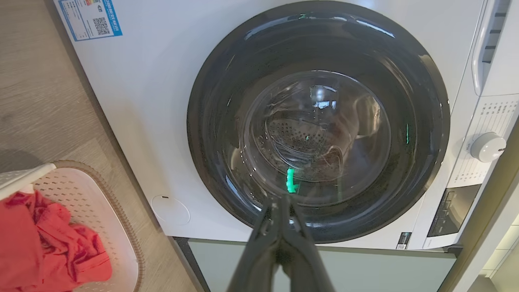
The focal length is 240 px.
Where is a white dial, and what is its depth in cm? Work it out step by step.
Position in the image: (489, 144)
Opposite edges: (480, 160), (496, 134)
Size in the image = √((496 - 480)² + (160 - 134)²) = 31 px
True size ≈ 5.2 cm
Distance = focal length · true size / size in the image = 240 · 5.2 / 31 = 40.3 cm
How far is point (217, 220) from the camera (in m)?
0.647
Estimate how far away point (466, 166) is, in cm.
45.7
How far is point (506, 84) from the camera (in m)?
0.368
